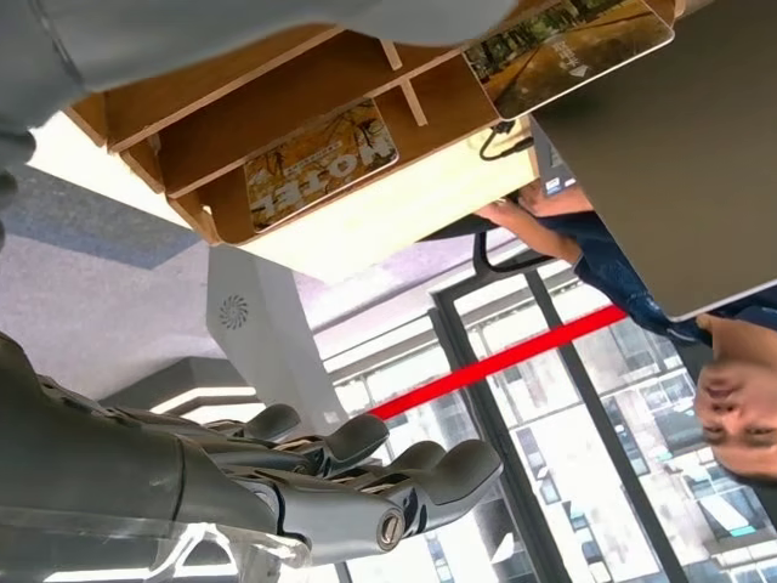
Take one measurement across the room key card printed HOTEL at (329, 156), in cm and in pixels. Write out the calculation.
Actual size: about 5.5 cm
Endpoints: (248, 199), (387, 126)
Size in the image = sqrt((387 - 248)^2 + (199 - 126)^2) = 157 px
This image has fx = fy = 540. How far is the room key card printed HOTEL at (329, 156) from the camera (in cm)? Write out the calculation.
Distance from the camera = focal length * actual size / size in the image = 540 * 5.5 / 157 = 18.9 cm
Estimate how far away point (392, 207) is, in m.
0.600
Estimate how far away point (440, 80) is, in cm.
21.6
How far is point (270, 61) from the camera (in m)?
0.178
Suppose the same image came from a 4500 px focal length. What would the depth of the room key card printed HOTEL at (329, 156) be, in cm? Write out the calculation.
Distance from the camera = focal length * actual size / size in the image = 4500 * 5.5 / 157 = 157.6 cm
